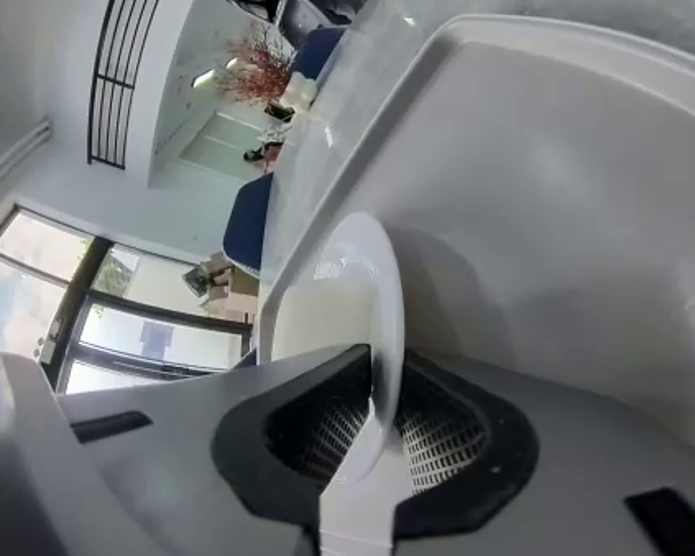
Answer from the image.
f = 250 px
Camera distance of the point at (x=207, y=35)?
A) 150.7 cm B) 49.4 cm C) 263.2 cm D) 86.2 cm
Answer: C) 263.2 cm
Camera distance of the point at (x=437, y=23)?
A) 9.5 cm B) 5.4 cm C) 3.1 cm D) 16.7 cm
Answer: D) 16.7 cm
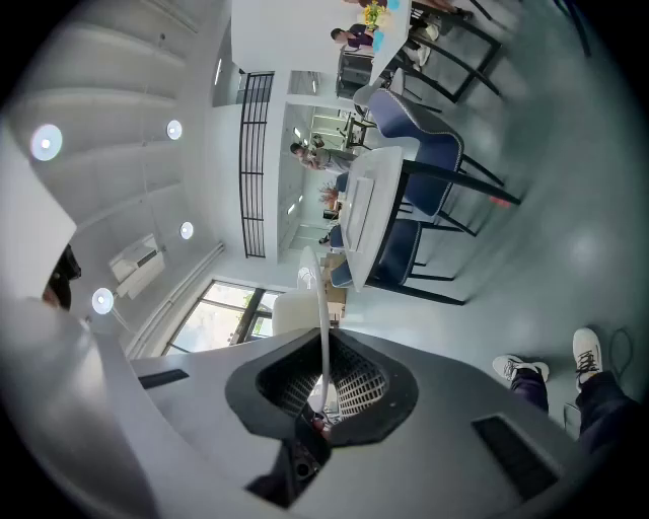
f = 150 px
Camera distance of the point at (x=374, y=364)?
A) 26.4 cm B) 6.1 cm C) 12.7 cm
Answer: B) 6.1 cm
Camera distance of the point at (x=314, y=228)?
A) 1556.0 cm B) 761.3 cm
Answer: B) 761.3 cm
